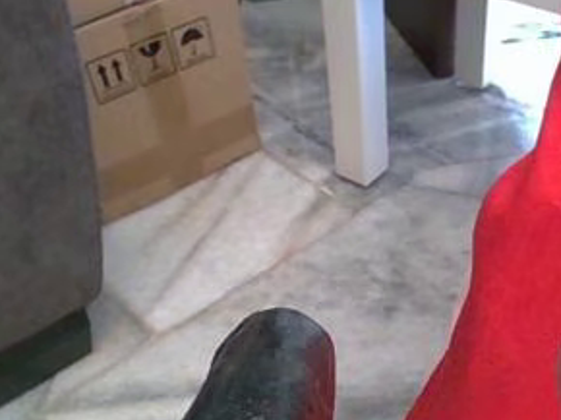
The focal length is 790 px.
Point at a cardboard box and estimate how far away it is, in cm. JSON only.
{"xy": [171, 99], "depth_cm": 89.1}
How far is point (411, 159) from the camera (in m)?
1.000
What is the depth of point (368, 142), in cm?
92.3
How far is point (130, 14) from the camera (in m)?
0.810
